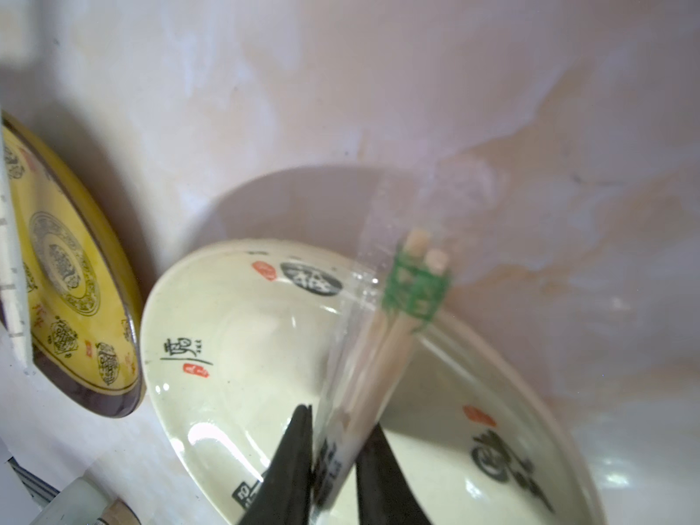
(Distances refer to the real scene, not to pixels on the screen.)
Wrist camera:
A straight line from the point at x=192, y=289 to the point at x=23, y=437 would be 48.2 centimeters long.
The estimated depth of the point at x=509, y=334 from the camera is 7.2 centimeters.
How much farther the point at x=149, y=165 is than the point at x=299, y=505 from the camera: 3.3 centimeters.
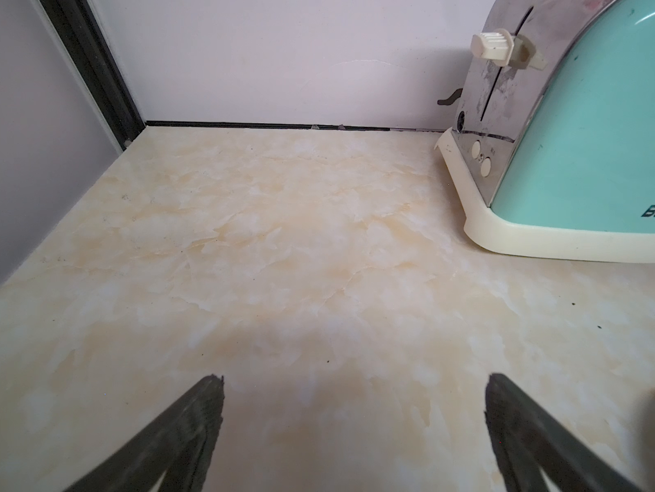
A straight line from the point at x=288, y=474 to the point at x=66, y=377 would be 14.5 centimeters long.
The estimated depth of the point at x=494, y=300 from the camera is 21.0 centimeters.
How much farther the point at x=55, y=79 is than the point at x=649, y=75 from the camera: 20.4 centimeters.
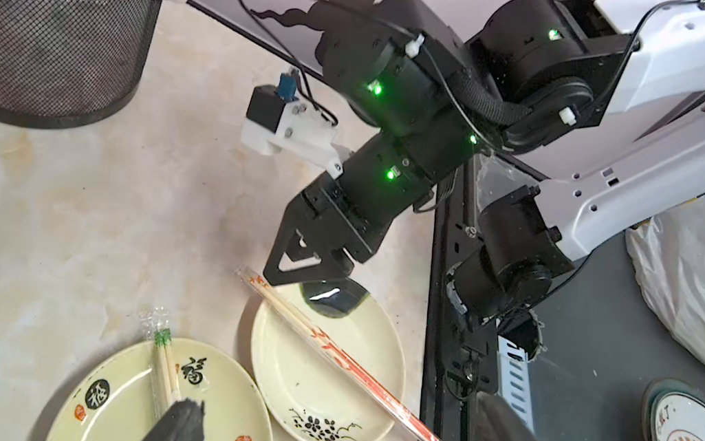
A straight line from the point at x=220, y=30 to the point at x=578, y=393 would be 63.2 centimeters long.
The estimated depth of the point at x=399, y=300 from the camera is 52.0 centimeters.
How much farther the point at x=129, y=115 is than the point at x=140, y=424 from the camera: 13.9 centimeters.
